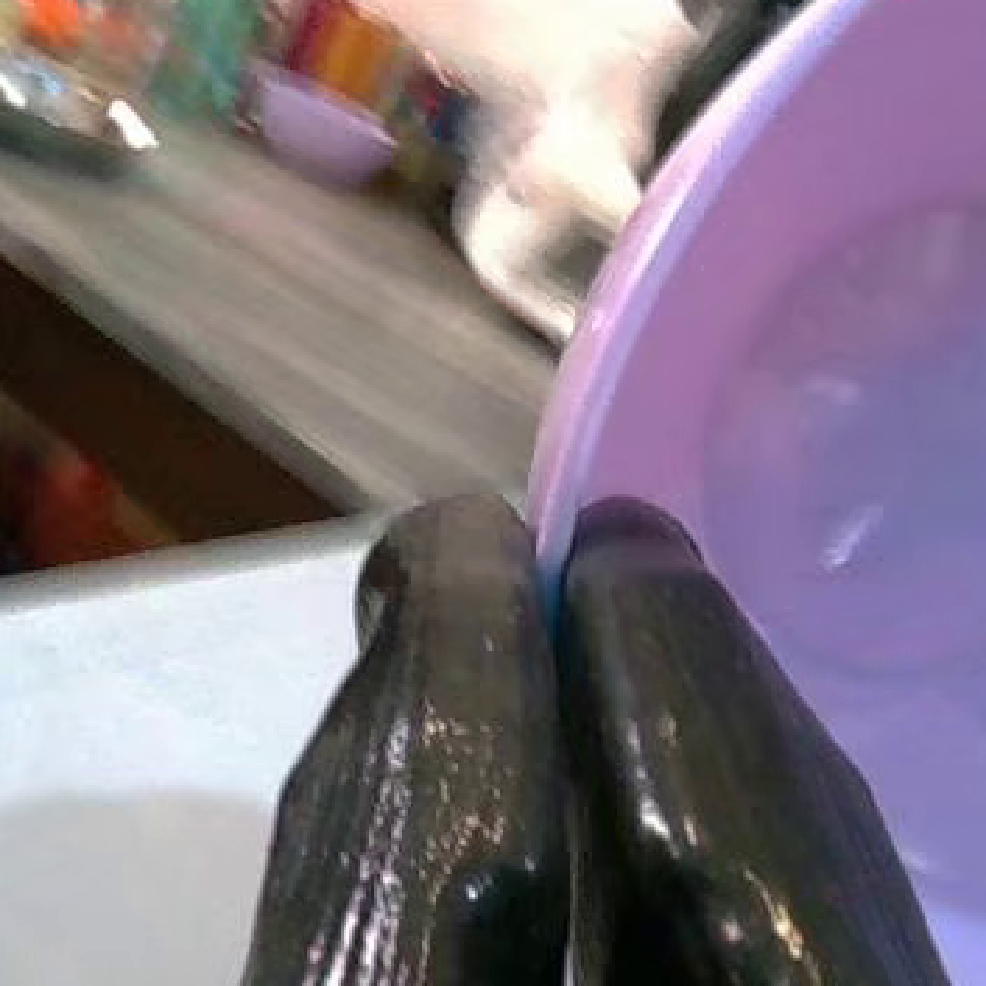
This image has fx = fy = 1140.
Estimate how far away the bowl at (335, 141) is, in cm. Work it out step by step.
True size ≈ 11.5 cm
Edges: (258, 101), (382, 166)
Size in pixels = √((382 - 258)² + (166 - 101)²) = 140 px
Distance from the camera = focal length · true size / size in pixels = 1140 · 11.5 / 140 = 93.6 cm
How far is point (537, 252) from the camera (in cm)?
78.6
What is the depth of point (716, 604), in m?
0.07
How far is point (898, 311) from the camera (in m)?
0.13
